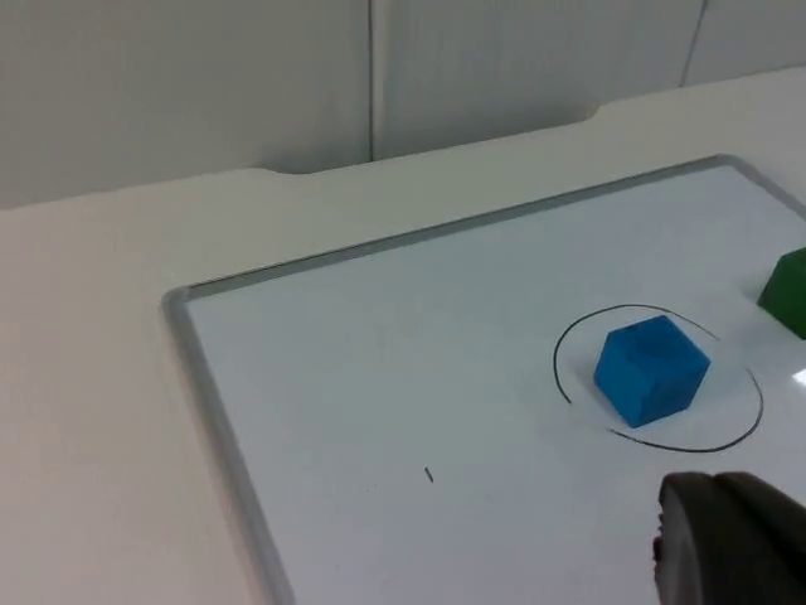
If you stood behind the lens, would the green cube at (782, 299) be on your right compared to the blue cube at (650, 368)?
Answer: Yes.
If the wrist camera rolled 180 degrees about its lens axis, on which side of the blue cube at (650, 368) would the green cube at (782, 299) appear, left or right?
Answer: Left.
Splitting the image down the middle, would the left piece hold less or more of the circle than the right piece?
Answer: Less.
Would you need to add to the circle's x-coordinate to reach the centre's x?
Answer: No.
